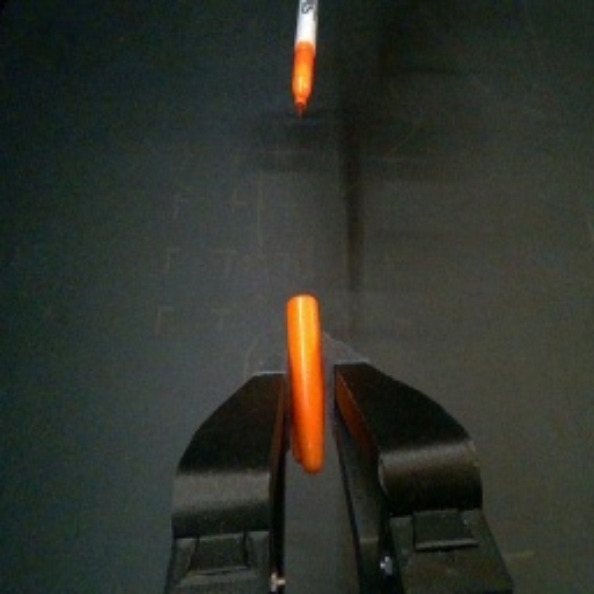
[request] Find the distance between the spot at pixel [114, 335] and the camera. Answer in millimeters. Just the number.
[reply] 281
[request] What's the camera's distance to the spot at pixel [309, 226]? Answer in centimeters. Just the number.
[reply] 30.7
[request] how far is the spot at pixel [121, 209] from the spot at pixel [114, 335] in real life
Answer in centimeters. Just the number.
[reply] 9.0
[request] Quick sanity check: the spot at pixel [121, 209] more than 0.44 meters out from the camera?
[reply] No.
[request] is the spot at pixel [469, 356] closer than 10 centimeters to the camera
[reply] No.
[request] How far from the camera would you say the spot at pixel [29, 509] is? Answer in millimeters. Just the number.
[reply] 243
